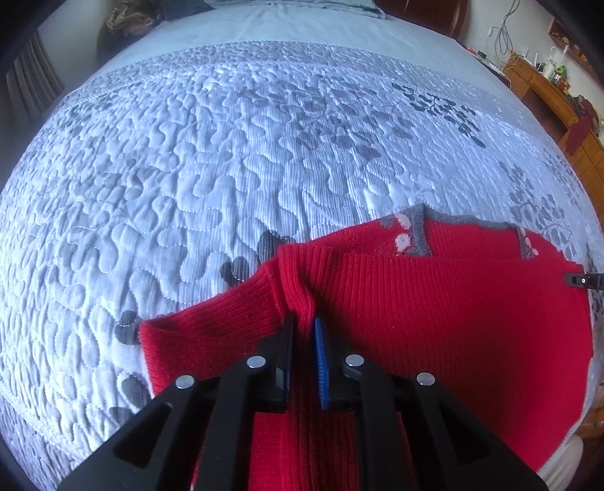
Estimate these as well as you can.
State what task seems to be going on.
Folding a red knit garment
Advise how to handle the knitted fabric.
Grip gently and avoid stretching it
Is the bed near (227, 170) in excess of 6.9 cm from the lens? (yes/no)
yes
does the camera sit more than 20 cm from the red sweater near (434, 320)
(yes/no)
no
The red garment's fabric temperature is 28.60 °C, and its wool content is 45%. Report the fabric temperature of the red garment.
The red garment's fabric temperature is 28.60 °C.
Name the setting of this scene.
A bedroom, on a quilted bedspread
